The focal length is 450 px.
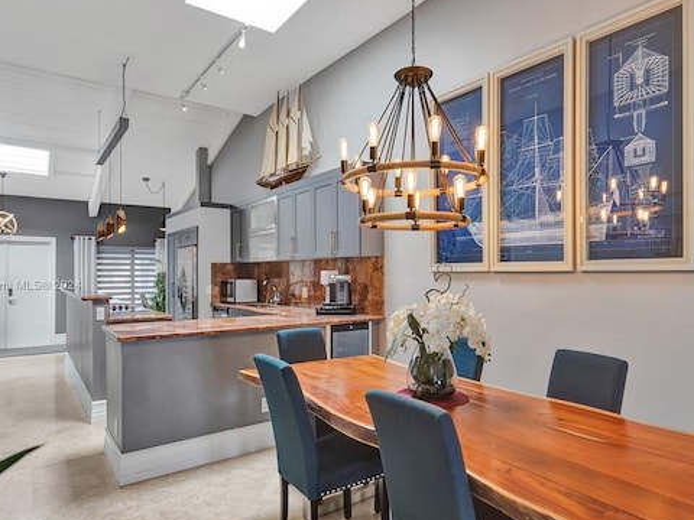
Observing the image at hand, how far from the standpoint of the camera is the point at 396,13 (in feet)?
13.3

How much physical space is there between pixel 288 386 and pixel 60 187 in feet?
29.0

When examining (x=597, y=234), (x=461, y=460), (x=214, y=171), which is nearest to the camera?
(x=461, y=460)

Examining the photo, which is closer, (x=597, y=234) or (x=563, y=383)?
(x=563, y=383)

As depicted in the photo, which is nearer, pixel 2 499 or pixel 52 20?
pixel 2 499

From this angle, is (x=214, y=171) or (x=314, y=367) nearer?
(x=314, y=367)

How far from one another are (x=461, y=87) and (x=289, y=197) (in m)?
2.37

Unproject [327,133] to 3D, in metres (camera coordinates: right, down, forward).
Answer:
(-0.21, -1.37, 5.05)

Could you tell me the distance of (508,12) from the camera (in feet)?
10.6

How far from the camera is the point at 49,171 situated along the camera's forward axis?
26.2 feet

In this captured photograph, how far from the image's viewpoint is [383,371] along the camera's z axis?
2491mm

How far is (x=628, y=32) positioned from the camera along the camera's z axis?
8.23 ft

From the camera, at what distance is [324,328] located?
3876mm

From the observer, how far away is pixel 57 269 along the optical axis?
359 inches

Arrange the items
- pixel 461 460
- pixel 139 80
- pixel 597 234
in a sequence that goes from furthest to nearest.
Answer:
pixel 139 80 > pixel 597 234 > pixel 461 460

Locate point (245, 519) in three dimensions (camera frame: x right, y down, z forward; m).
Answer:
(-0.56, 1.44, 2.43)

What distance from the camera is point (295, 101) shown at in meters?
5.46

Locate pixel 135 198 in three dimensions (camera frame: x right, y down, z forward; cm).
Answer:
(-428, -122, 940)

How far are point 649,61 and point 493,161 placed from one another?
1.04m

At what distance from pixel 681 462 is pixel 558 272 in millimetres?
1621

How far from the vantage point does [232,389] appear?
3.35 metres

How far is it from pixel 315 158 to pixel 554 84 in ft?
9.35

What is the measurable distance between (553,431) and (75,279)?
9817 millimetres
